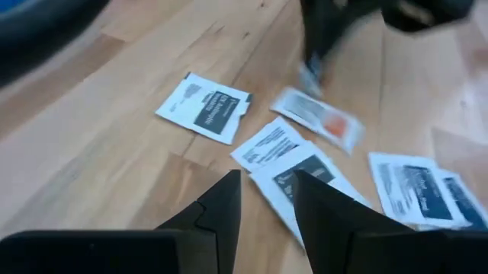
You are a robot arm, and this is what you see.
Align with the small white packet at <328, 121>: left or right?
Right
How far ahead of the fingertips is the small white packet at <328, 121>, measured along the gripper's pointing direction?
8.5 centimetres
